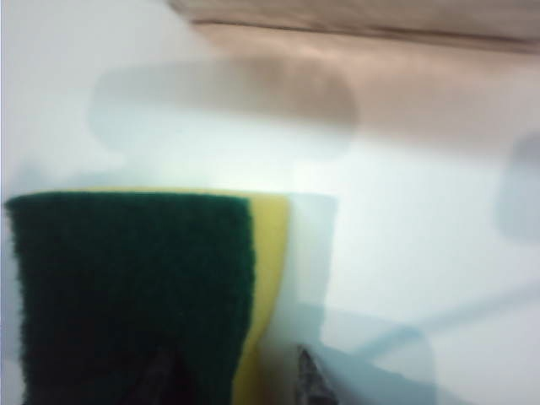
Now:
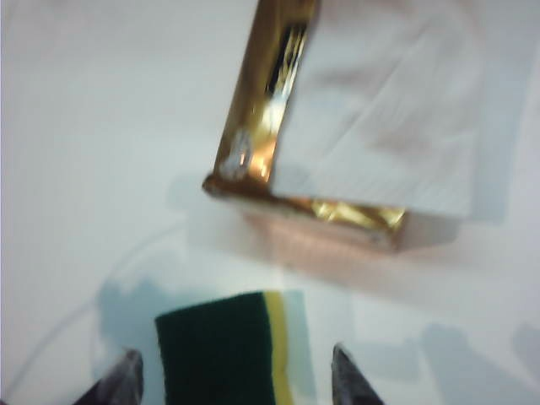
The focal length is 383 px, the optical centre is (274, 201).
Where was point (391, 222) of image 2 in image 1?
out of view
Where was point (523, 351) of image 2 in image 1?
out of view
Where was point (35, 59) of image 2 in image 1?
out of view
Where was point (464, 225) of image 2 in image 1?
out of view
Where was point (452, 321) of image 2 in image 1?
out of view
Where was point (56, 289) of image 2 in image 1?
out of view
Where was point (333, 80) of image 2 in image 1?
out of view
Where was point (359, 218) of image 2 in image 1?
out of view
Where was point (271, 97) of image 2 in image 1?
out of view
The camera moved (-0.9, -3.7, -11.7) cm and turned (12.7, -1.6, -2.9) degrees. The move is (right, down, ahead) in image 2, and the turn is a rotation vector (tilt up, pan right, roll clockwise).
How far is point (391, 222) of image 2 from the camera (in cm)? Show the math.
In image 1: out of view, so can't triangulate
Estimated depth ≈ 16.4 cm
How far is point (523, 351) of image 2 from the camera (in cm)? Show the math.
In image 1: out of view, so can't triangulate
Estimated depth ≈ 17.6 cm
